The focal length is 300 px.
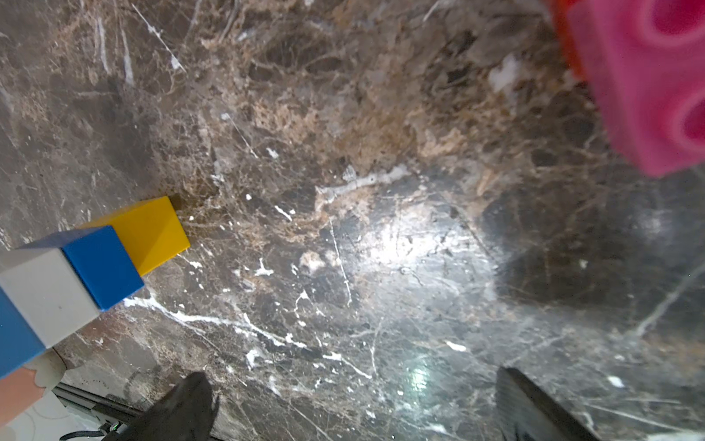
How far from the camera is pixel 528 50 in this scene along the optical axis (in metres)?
0.08

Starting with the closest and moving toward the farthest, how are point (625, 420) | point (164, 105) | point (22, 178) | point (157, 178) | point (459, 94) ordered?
point (459, 94), point (625, 420), point (164, 105), point (157, 178), point (22, 178)

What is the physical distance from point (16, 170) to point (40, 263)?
212 millimetres

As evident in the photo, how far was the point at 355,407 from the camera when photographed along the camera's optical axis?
187 millimetres

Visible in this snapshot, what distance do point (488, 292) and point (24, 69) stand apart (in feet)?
0.95

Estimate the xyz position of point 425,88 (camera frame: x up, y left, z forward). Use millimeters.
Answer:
(40, -24, 97)

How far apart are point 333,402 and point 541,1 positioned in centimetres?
21.2

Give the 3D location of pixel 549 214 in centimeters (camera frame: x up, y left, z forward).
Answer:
(0.2, -6.5, 9.7)

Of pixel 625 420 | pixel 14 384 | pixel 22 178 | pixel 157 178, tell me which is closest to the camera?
pixel 625 420

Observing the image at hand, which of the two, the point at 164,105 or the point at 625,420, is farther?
the point at 164,105

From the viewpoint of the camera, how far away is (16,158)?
0.24 metres

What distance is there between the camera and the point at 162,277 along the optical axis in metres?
0.22

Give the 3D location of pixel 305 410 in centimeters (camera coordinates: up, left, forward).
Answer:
(-12.7, 3.4, 21.4)

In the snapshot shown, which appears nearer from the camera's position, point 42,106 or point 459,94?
point 459,94

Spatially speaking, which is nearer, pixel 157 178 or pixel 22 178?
pixel 157 178

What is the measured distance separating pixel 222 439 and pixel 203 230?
0.811ft

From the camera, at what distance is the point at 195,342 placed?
241 mm

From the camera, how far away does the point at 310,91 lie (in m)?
0.11

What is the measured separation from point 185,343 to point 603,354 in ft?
0.90

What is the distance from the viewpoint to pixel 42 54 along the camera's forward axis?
17.0 cm

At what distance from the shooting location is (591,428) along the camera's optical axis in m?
0.12

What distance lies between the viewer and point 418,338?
0.14m

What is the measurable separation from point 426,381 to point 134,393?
0.40 meters
